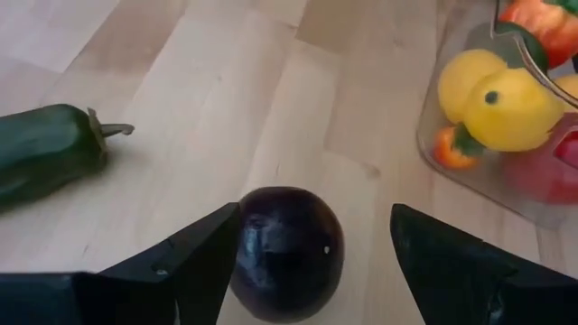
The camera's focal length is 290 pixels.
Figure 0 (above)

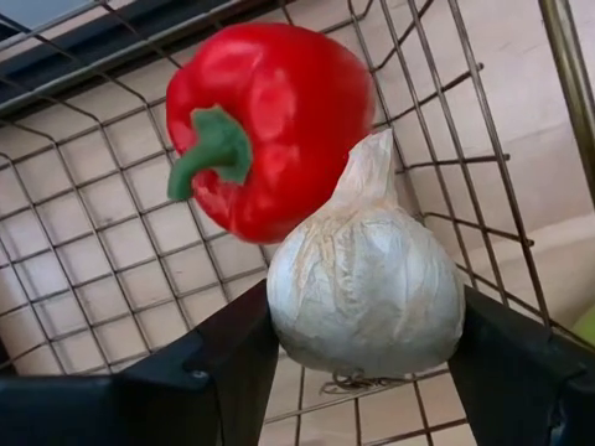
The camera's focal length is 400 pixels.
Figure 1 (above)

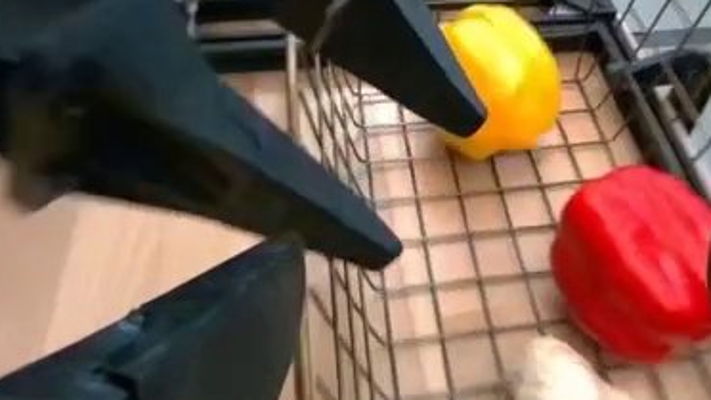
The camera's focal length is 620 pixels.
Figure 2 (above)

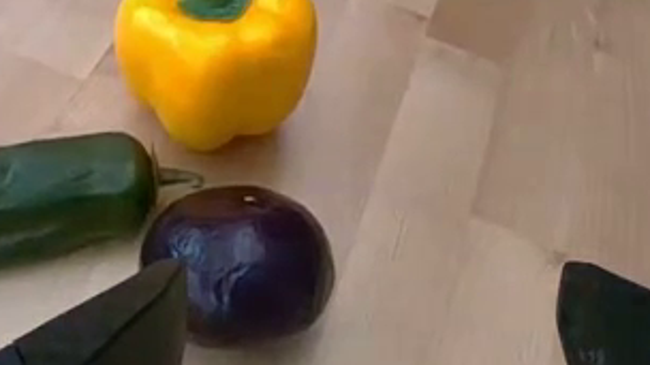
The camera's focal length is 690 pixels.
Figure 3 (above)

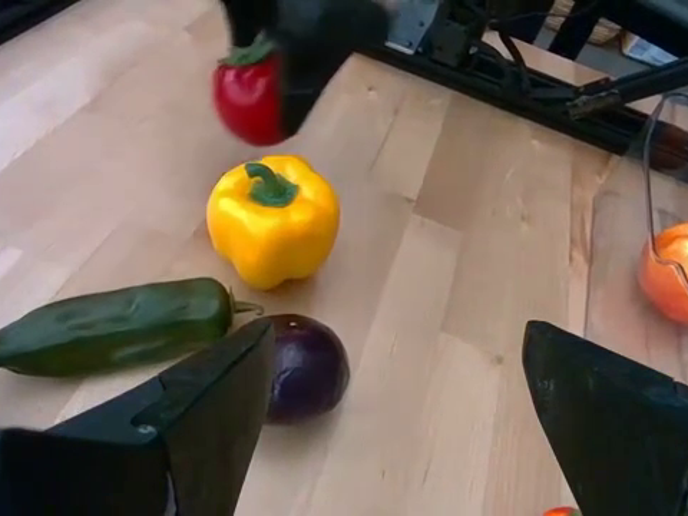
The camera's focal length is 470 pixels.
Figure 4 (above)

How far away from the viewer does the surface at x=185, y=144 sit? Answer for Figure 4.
15.0 inches
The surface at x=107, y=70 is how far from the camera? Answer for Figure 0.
8.1 inches
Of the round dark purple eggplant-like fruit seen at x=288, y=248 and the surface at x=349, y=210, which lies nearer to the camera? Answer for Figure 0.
the round dark purple eggplant-like fruit seen at x=288, y=248
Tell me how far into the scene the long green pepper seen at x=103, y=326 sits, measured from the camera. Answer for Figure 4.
9.7 inches
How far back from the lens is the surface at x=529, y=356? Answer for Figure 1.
2.5 inches
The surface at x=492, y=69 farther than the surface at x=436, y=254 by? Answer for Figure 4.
5.8 inches
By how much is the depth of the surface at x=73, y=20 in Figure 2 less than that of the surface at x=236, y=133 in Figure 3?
7.0 inches
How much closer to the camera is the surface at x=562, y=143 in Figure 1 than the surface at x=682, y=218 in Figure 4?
10.4 inches
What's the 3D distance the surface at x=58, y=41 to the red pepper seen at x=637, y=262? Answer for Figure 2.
9.4 inches
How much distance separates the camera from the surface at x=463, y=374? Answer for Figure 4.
12.0 inches
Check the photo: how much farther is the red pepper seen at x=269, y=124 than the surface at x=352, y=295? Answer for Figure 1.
2.6 inches
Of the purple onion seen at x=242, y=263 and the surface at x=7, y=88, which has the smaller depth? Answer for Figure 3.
the purple onion seen at x=242, y=263
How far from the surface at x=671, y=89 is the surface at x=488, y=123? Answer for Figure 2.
5.6 inches
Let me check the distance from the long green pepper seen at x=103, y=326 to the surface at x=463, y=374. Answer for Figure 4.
8.6 inches
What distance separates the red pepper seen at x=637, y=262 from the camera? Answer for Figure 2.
10.3 inches
